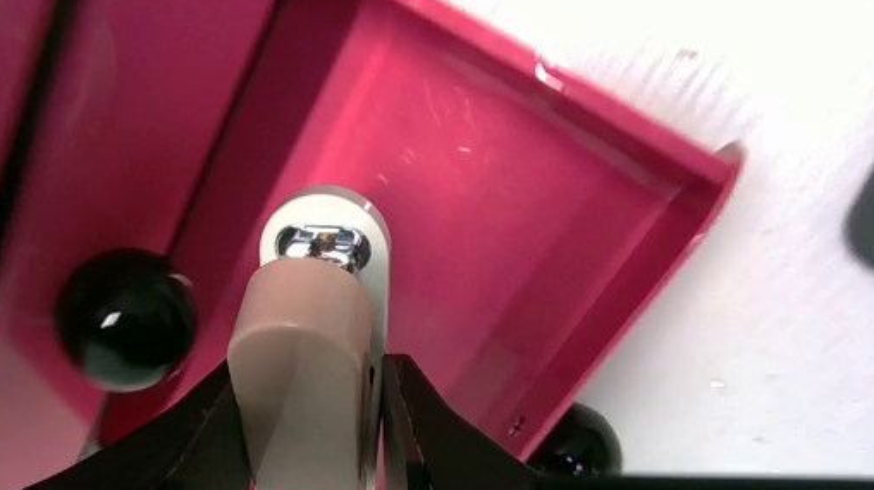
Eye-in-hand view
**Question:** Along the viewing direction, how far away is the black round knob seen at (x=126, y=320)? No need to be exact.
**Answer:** It's 13 centimetres away.

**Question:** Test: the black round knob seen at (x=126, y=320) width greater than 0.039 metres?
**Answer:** Nope.

